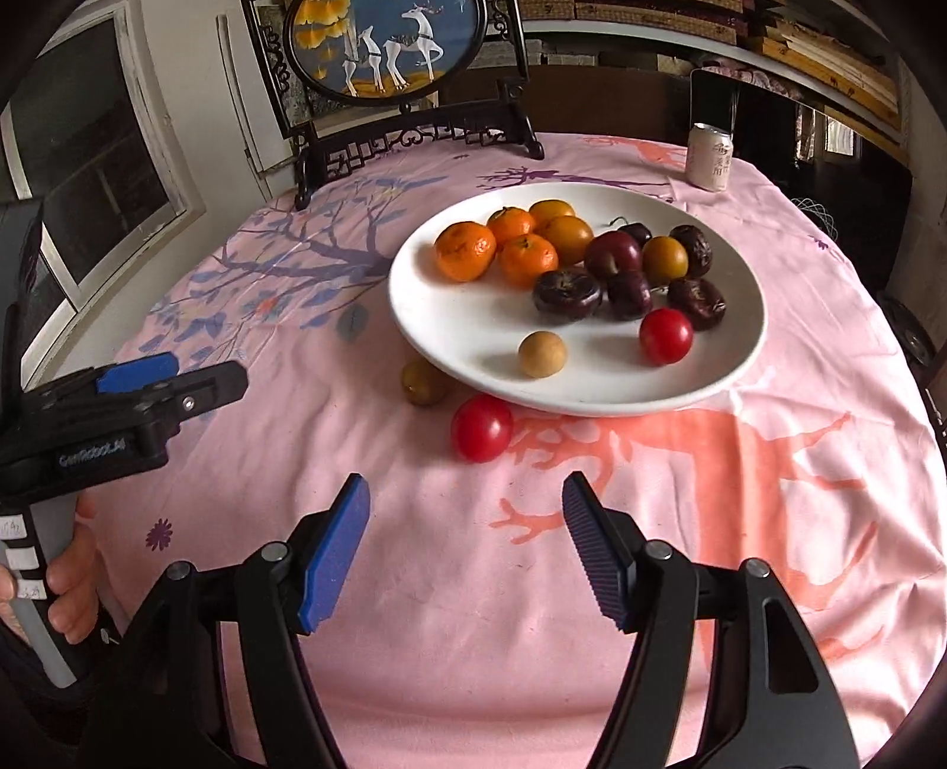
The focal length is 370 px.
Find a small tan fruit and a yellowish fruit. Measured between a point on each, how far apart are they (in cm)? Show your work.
Small tan fruit: pixel (542, 353), depth ≈ 17.6 cm
Yellowish fruit: pixel (422, 381), depth ≈ 18.3 cm
Offset across the image ≈ 6.1 cm
Depth offset = 18.3 − 17.6 = 0.7 cm
Distance = √(offset across the image² + depth offset²) = √(6.1² + 0.7²) = 6.1 cm
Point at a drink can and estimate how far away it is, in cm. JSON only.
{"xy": [708, 157], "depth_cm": 32.2}
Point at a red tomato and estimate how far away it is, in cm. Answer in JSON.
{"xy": [665, 335], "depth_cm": 16.8}
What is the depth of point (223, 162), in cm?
95.6
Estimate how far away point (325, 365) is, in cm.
22.8
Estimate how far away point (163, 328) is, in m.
0.319
